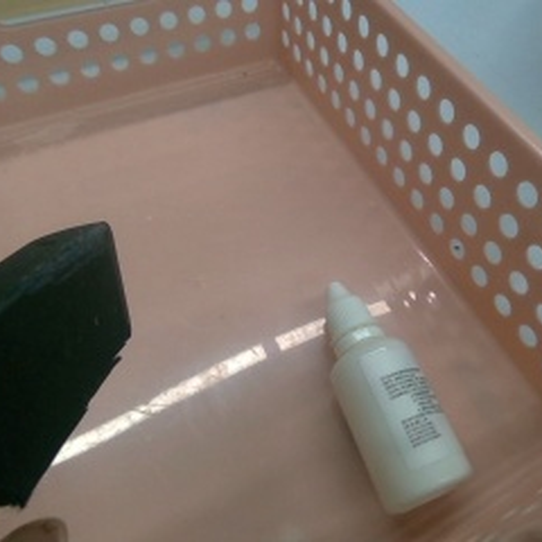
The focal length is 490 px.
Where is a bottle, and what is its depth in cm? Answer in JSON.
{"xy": [409, 446], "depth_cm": 14.9}
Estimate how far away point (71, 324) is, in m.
0.069
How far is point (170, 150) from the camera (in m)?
0.251
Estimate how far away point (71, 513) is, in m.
0.159
